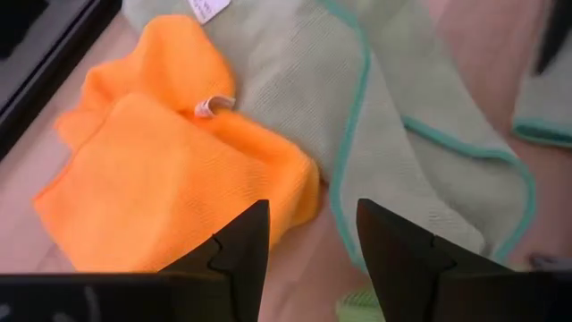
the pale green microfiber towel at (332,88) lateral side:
right
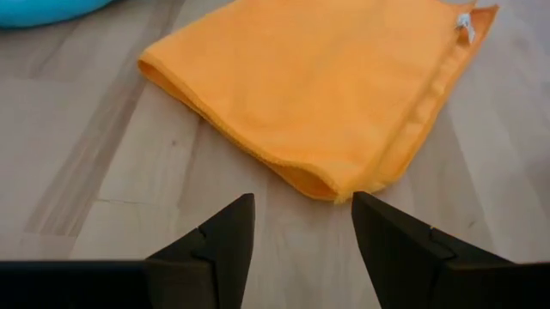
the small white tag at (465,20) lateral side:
right
